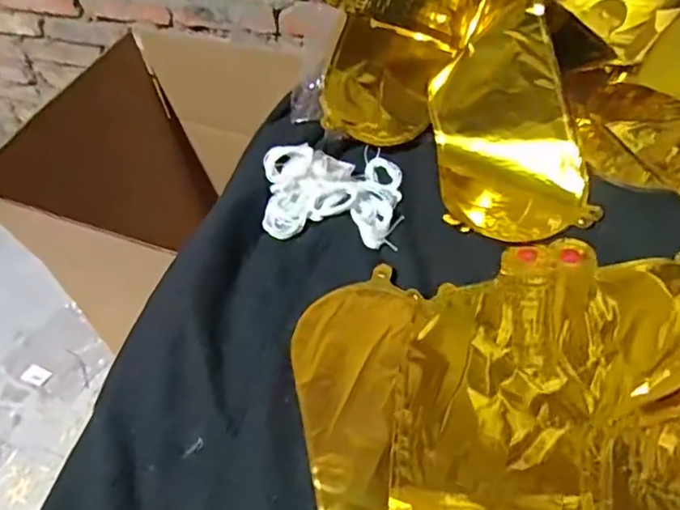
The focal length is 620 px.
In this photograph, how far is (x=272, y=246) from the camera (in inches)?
21.56

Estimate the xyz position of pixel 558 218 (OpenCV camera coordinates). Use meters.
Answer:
(0.186, -0.031, 0.528)

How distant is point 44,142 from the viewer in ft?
3.240

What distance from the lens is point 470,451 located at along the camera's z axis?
0.414 m

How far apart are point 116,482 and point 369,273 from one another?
0.808ft

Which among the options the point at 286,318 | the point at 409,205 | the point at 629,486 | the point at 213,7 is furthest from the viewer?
the point at 213,7

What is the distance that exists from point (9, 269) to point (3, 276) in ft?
0.082

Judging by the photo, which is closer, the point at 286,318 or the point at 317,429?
the point at 317,429

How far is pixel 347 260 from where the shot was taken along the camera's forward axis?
1.743ft

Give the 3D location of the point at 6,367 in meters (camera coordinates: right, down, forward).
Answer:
(-0.731, 0.248, 1.364)

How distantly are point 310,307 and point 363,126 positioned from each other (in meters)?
0.190

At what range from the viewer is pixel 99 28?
1.300 m

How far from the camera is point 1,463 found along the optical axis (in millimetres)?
1229

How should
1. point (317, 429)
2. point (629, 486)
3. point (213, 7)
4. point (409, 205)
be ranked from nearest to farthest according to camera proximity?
point (629, 486)
point (317, 429)
point (409, 205)
point (213, 7)

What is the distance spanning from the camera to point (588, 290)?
47.6 cm

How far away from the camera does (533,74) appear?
0.542 m

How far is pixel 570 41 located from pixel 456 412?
0.404m

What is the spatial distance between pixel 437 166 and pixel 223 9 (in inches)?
28.74

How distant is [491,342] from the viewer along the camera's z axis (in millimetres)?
454

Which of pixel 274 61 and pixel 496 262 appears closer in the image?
pixel 496 262

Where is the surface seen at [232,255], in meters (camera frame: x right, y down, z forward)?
(-0.094, 0.000, 0.545)

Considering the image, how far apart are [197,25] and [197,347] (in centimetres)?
87.4
